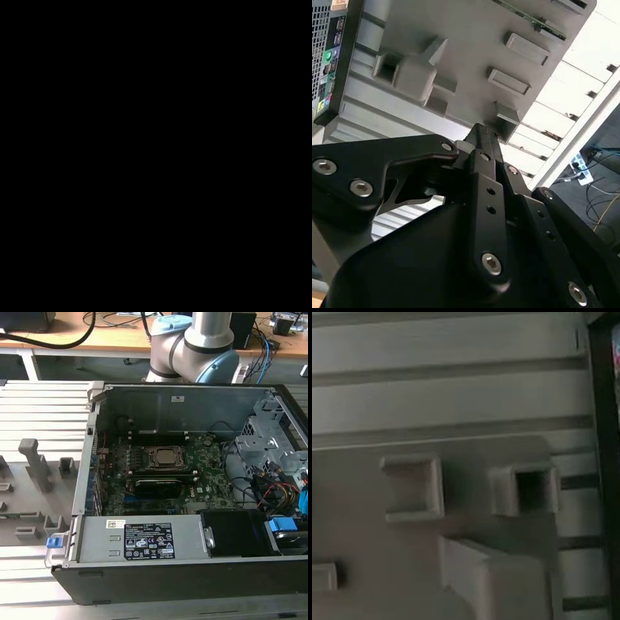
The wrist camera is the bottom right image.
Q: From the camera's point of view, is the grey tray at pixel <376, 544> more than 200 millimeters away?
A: yes
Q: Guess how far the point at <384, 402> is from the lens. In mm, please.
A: 372 millimeters
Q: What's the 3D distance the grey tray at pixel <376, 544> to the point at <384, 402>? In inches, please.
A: 4 inches
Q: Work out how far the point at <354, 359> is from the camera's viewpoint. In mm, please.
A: 369 millimeters
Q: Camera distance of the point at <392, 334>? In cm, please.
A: 37 centimeters
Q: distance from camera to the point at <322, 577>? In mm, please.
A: 343 millimeters
